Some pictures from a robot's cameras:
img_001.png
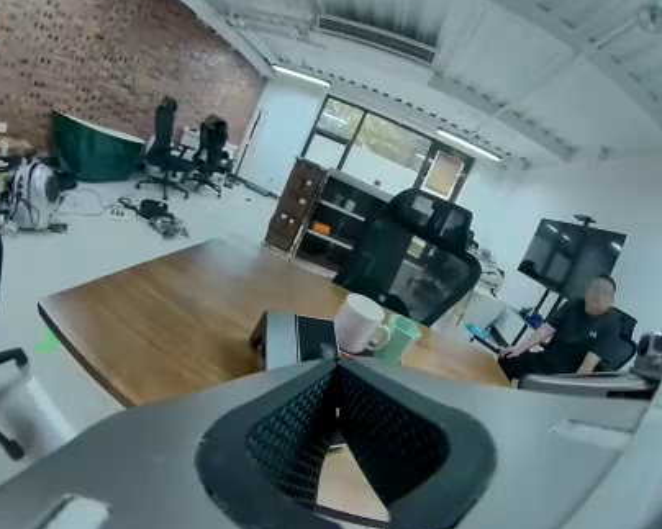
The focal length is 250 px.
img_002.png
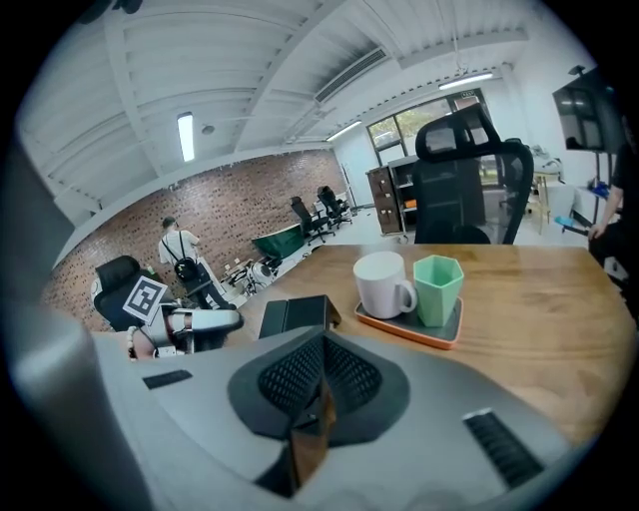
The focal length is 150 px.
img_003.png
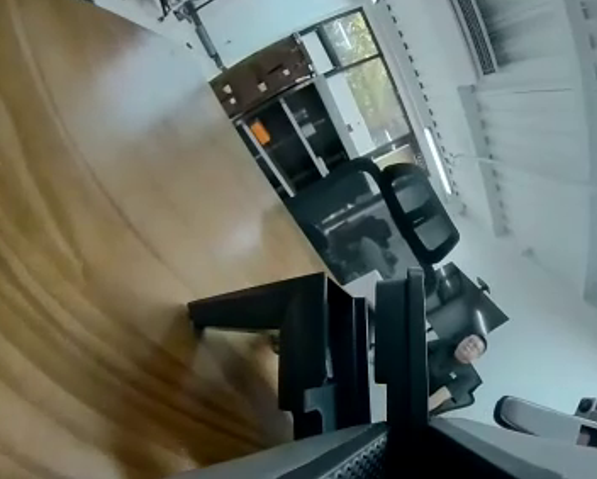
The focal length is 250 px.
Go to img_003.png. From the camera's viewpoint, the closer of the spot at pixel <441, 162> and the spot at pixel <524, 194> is the spot at pixel <524, 194>.
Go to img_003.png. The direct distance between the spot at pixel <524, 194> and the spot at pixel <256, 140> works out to 9.4 feet.
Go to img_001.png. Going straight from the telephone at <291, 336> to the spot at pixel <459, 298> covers 2.2 feet.
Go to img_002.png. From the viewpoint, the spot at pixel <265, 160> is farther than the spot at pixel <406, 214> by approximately 4.9 feet.
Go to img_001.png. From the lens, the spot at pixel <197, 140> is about 10.4 feet away.
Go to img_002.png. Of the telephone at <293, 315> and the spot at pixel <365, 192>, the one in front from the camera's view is the telephone at <293, 315>.
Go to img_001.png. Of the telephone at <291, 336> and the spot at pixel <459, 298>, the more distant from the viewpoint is the spot at pixel <459, 298>.
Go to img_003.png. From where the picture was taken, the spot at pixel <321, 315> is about 0.4 feet away.
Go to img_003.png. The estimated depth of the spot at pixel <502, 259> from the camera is 8.5 feet.
